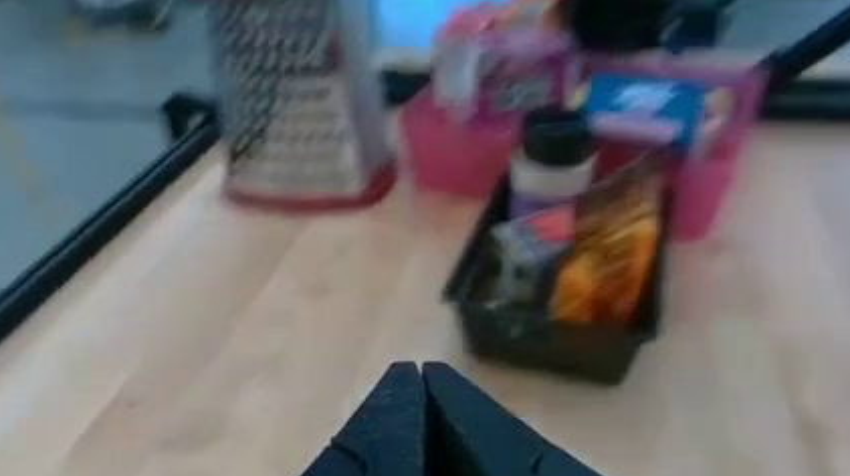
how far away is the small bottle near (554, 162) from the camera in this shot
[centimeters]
38.2 cm
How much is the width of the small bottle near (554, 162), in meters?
0.045 m
